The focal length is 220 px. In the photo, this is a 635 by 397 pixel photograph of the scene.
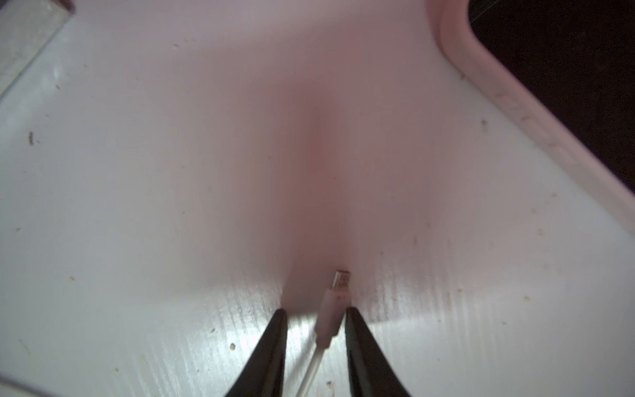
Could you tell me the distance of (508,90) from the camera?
79 millimetres

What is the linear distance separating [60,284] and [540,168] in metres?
0.20

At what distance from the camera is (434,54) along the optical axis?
0.272 ft

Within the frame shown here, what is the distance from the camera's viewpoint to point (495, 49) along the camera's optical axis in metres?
0.08

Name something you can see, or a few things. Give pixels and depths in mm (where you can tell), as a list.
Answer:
- pink-cased phone [567, 69]: 76 mm
- connector boot [331, 313]: 98 mm
- metal plug [341, 280]: 97 mm
- charging cable [317, 360]

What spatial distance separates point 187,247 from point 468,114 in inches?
4.88

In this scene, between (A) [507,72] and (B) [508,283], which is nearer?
(A) [507,72]

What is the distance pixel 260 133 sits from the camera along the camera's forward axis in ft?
0.28

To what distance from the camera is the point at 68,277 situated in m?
0.09

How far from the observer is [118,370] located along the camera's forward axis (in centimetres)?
10.1

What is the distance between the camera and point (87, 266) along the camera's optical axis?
0.09 meters

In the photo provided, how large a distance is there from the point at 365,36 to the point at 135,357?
0.522ft

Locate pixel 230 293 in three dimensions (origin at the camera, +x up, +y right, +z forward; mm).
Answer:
(-40, -37, 98)

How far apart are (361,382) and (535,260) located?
0.09m

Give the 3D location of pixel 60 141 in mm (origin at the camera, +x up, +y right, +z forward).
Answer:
(19, -97, 85)

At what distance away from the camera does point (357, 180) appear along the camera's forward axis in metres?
0.09
